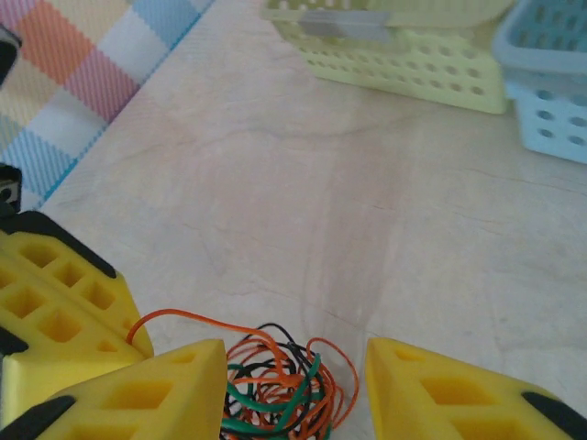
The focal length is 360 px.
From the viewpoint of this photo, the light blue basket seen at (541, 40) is 184 mm away.
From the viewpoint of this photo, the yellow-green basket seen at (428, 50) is 216 mm away.
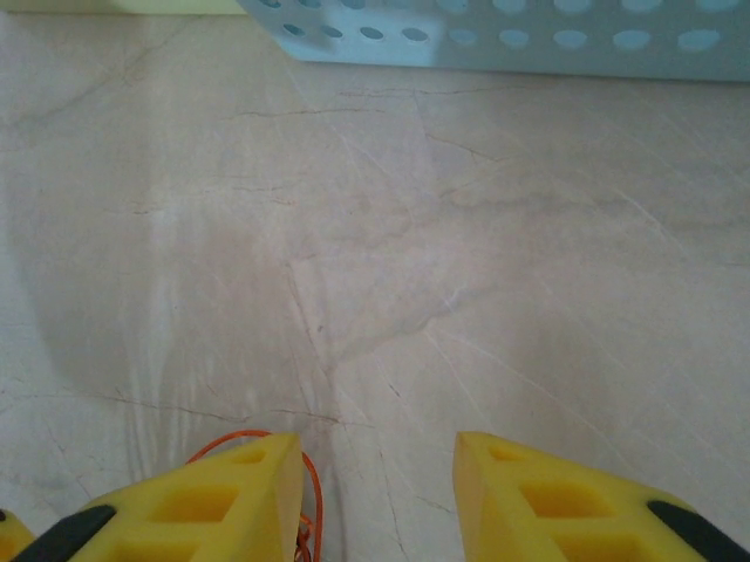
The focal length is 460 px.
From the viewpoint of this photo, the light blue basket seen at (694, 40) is 109 mm away.
